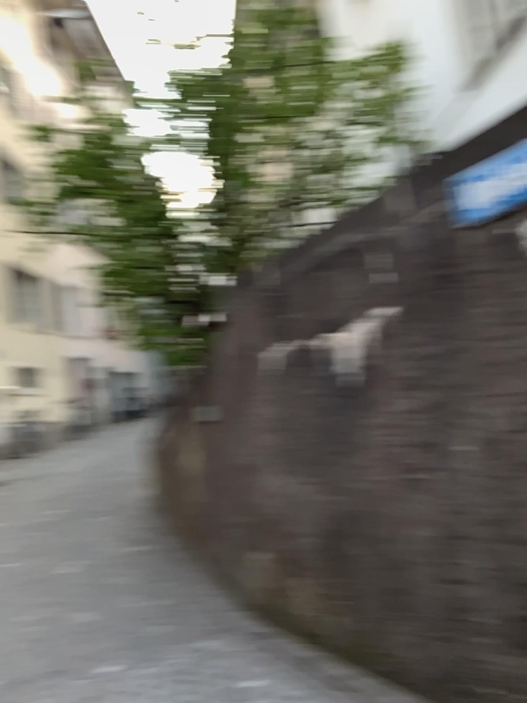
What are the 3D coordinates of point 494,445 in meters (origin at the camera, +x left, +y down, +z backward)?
(-0.86, 0.35, -2.69)

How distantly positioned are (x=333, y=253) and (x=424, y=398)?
0.95 m

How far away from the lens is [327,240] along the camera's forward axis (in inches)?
144

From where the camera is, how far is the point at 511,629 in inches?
102

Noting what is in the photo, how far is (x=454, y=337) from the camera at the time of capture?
9.49ft

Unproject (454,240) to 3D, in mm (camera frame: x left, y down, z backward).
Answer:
(-756, -440, -2892)

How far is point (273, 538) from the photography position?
4075mm

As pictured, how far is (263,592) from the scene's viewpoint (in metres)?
4.19

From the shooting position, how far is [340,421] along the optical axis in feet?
11.6

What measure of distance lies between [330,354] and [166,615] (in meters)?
2.14

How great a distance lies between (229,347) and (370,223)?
1489 millimetres

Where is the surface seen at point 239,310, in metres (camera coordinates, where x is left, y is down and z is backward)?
(0.15, -0.25, -4.43)

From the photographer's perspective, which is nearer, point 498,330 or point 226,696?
point 498,330

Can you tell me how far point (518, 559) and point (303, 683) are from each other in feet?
4.44

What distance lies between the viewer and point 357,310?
136 inches

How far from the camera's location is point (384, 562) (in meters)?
3.22

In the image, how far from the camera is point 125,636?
4299 millimetres

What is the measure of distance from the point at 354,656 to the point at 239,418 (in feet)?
5.14

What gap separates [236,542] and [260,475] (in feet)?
1.95
